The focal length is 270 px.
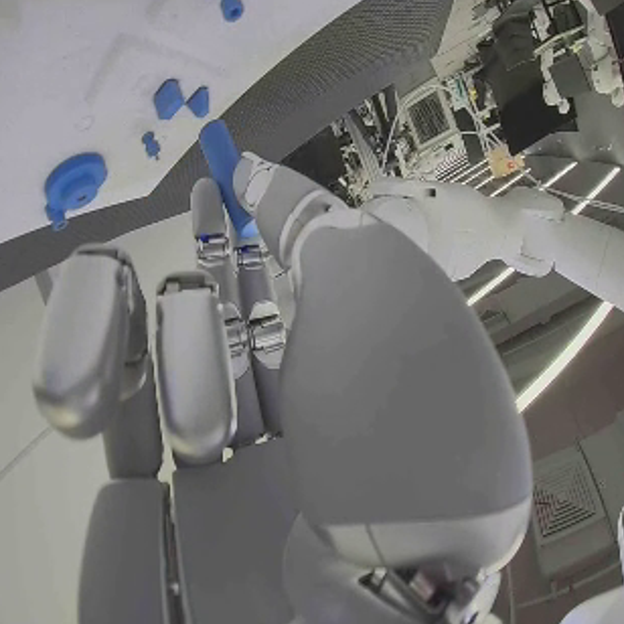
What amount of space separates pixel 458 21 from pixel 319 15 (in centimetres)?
218.4

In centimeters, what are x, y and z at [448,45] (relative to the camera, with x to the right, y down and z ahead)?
(115.1, -173.3, 162.4)

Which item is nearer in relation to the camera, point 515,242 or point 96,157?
point 96,157

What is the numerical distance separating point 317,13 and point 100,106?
186 mm

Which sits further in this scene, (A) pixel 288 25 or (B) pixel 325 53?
(B) pixel 325 53

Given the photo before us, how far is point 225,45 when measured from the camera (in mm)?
159

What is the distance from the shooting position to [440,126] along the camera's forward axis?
2.157 m

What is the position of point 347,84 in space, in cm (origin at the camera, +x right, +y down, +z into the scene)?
(6.0, -30.3, 38.5)

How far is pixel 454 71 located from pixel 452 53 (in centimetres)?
46.9

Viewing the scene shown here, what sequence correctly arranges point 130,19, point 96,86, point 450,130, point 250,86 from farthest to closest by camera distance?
point 450,130 > point 250,86 > point 96,86 > point 130,19

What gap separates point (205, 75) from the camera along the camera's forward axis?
179mm

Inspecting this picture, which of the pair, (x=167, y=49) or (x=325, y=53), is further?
(x=325, y=53)

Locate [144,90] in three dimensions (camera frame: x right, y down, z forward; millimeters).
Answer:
(-125, -127, 149)

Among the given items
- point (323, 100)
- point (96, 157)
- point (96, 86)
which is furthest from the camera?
point (323, 100)

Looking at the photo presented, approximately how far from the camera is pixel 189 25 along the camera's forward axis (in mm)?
121

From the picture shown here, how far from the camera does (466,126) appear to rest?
2.379 metres

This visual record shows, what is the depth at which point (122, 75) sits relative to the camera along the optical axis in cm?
12.4

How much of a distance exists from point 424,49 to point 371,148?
32.7cm

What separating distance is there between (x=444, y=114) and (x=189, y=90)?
2650mm

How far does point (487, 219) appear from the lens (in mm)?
318

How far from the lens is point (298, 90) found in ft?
1.048

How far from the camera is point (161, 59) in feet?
0.438

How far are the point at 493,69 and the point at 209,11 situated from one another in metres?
2.812
